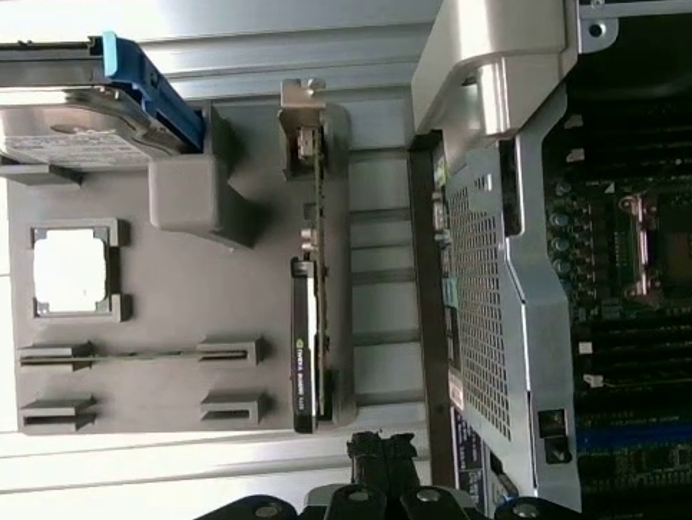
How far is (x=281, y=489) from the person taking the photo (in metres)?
0.365

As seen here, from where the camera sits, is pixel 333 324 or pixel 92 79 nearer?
pixel 92 79

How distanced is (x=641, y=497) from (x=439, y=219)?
0.720ft

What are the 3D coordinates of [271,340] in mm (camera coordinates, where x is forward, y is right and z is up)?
(362, -48, -52)

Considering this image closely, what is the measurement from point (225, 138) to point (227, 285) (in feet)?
0.305

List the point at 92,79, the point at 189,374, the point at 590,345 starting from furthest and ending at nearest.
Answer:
1. the point at 189,374
2. the point at 590,345
3. the point at 92,79

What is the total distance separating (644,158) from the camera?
0.350 m

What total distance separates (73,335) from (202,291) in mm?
87

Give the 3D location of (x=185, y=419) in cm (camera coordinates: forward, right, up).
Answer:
(35.9, -10.3, -10.2)

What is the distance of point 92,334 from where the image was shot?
36.0 cm

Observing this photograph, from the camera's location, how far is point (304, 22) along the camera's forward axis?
373 mm

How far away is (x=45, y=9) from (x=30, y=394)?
0.824ft

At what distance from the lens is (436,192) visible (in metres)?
0.340

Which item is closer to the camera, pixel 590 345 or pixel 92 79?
pixel 92 79

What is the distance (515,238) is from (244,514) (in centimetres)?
15.5

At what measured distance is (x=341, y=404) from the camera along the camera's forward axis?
0.343m

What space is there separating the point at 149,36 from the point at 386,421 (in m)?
0.295

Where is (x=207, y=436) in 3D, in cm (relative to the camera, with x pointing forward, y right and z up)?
(36.7, -9.1, -11.6)

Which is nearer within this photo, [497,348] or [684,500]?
[497,348]

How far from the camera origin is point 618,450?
0.348m

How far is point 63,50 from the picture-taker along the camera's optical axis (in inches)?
8.45

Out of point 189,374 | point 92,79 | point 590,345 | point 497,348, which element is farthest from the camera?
point 189,374

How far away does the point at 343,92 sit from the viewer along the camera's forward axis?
1.220 ft
